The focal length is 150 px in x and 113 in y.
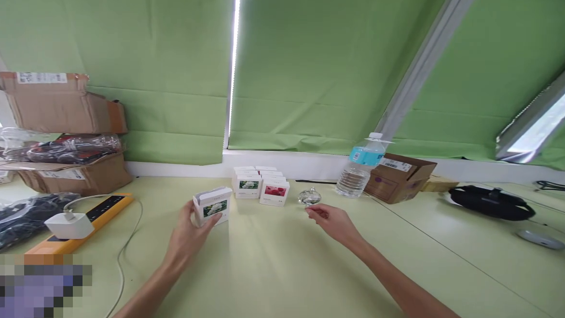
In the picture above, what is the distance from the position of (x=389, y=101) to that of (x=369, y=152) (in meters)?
0.386

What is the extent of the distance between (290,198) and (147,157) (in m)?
0.579

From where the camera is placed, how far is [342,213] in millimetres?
381

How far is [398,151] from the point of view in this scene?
0.957 metres

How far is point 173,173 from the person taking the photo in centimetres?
53.7

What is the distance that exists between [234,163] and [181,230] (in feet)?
1.167

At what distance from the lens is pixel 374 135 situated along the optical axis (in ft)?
1.837

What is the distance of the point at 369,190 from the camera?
2.313 feet

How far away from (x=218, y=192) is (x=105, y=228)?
301 mm

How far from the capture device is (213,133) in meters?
0.502

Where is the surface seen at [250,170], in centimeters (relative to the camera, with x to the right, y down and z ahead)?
(-11.8, 5.2, 53.5)

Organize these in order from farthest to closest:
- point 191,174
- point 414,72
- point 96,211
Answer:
point 414,72 → point 191,174 → point 96,211

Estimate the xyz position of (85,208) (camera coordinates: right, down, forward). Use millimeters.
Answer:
(-512, 174, 304)

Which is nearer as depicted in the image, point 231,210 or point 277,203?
point 231,210

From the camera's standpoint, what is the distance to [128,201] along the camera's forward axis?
35.9 centimetres

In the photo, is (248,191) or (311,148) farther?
(311,148)

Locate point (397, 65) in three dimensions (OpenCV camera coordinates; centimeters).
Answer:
(42.1, -47.2, 65.1)

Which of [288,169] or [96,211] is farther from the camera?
[288,169]

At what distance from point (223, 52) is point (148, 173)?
62.9 centimetres

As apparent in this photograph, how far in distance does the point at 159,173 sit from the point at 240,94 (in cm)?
53.1

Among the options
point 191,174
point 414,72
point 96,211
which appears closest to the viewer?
point 96,211

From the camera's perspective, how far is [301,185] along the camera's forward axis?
2.332 ft

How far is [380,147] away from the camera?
56.6cm
